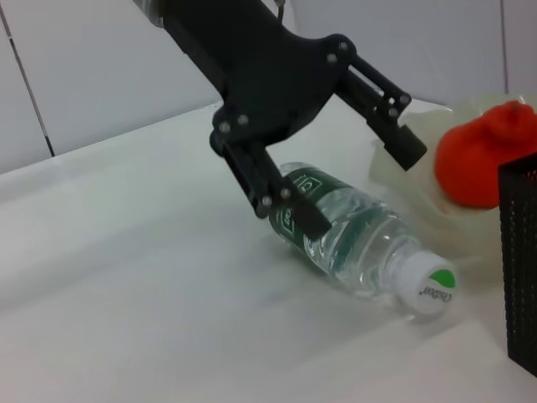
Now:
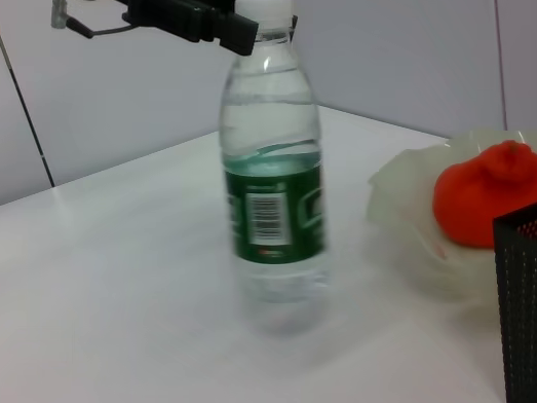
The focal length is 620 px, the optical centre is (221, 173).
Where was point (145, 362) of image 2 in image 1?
[150, 318]
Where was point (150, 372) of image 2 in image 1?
[155, 328]
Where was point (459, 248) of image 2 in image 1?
[460, 208]
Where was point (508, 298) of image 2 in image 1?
[512, 245]
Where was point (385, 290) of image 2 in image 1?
hidden
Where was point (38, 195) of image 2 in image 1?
[39, 165]
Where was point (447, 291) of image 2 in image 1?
[448, 248]
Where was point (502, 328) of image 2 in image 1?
[505, 275]
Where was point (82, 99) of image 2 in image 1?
[81, 68]
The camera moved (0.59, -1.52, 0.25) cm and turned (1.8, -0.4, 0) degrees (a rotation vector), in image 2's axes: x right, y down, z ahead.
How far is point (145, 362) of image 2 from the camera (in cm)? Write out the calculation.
Match in image 1: (150, 318)
Lens distortion: small
With the camera's turn undone = (150, 318) rotated by (-1.8, 0.4, 0) degrees = (154, 339)
Parallax in y = 339 - 362 = -23 px
Pixels from centre = 339 - 173 = 166 px
Depth = (focal length * move down - pixels from centre * move ahead) / parallax = (620 * (-1.52) - 166 * 0.25) / (-23) = (-942.4 - 41.5) / (-23) = -983.9 / (-23) = 42.8 cm
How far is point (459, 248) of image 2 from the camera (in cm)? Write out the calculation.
Match in image 1: (460, 208)
Lens distortion: small
With the camera's turn undone = (460, 208) rotated by (-1.8, 0.4, 0) degrees = (466, 228)
Parallax in y = 228 - 248 = -20 px
Pixels from centre = 228 - 173 = 55 px
Depth = (focal length * move down - pixels from centre * move ahead) / parallax = (620 * (-1.52) - 55 * 0.25) / (-20) = (-942.4 - 13.75) / (-20) = -956.15 / (-20) = 47.8 cm
